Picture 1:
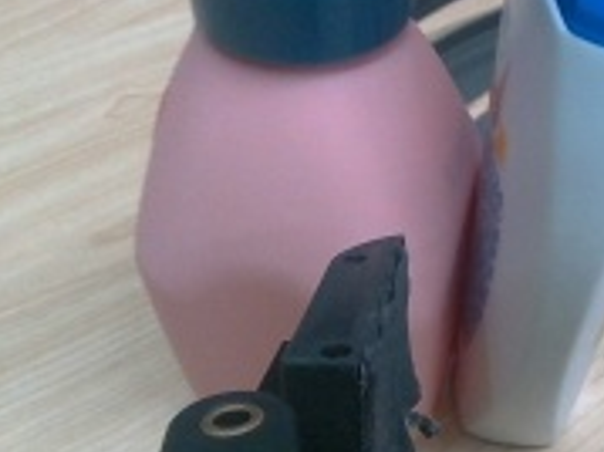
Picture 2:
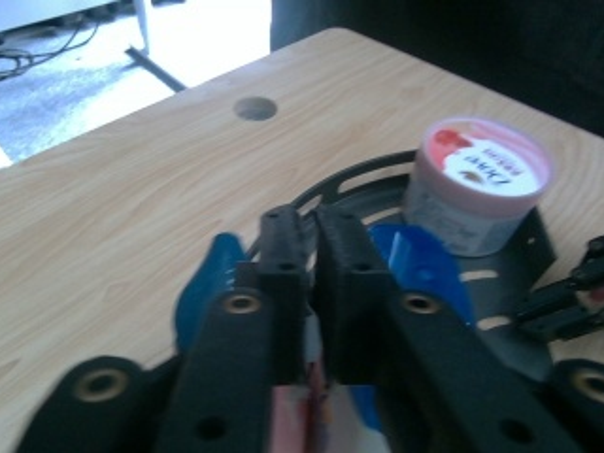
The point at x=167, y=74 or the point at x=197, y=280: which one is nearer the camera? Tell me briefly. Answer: The point at x=197, y=280 sits closer.
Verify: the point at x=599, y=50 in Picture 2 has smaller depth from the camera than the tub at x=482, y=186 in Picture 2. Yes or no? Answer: no
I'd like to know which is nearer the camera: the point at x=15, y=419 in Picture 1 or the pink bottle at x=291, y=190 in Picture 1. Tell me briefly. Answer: The pink bottle at x=291, y=190 in Picture 1 is the nearer one.
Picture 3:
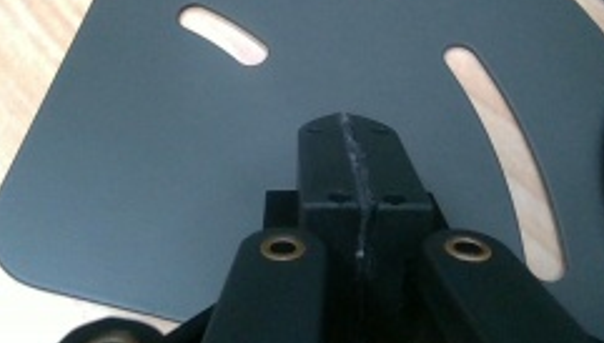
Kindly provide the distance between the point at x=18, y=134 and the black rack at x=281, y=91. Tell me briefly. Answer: Just about 0.060 m.
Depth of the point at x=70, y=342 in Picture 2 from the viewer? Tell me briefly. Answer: Somewhere near 0.260 m.
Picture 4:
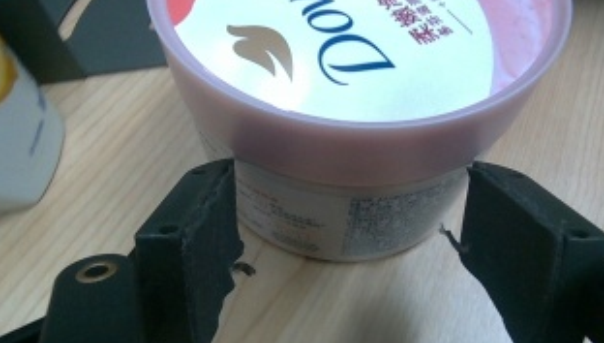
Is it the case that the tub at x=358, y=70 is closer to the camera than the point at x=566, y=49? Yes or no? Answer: yes
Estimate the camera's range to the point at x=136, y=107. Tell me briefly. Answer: Approximately 0.172 m.
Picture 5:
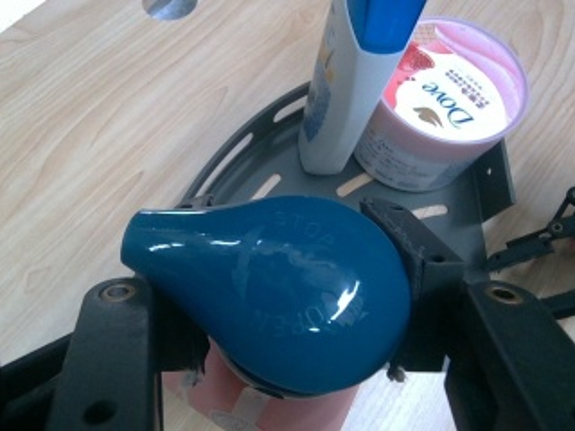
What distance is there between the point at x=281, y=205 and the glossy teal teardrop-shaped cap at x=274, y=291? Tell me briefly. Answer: ~0.019 m
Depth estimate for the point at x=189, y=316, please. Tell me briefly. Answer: The depth is 0.079 m.
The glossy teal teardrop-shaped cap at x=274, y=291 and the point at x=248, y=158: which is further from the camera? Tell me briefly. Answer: The point at x=248, y=158 is farther.
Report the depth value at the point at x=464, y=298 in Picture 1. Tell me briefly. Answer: That's 0.160 m.
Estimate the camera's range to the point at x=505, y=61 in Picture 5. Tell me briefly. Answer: Around 0.255 m.
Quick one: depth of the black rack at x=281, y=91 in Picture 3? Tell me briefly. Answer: Roughly 0.125 m from the viewpoint.
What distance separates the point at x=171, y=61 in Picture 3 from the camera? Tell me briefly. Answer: 0.128 m or so.
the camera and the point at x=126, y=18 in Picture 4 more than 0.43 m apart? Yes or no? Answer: no
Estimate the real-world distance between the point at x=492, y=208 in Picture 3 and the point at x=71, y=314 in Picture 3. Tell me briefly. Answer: About 0.087 m apart.
